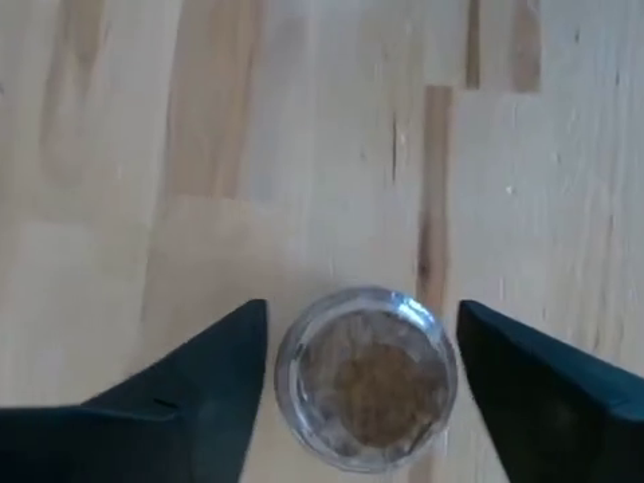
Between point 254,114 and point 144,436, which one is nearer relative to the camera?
point 144,436

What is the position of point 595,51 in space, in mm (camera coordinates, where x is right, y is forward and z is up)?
(102, 160, 71)

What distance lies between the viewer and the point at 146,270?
5.66 inches

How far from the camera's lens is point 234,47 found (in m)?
0.156

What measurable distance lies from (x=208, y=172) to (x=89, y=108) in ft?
0.159

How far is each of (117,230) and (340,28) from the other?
10.7cm

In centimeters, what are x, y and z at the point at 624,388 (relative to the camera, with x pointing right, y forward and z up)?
(4.4, 6.2, -2.1)

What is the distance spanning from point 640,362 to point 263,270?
0.130 m

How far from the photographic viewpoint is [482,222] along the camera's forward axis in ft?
0.490

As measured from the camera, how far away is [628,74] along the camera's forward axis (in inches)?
6.26

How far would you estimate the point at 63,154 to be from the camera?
149 millimetres

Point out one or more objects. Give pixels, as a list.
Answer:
- small saffron jar [365,376]

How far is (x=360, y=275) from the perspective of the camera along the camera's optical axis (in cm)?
14.6

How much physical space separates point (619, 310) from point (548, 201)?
0.044m

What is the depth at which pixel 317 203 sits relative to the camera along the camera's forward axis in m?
0.149

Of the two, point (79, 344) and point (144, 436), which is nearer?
point (144, 436)

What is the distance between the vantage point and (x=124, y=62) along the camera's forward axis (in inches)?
6.08

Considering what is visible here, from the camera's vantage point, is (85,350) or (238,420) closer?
(238,420)
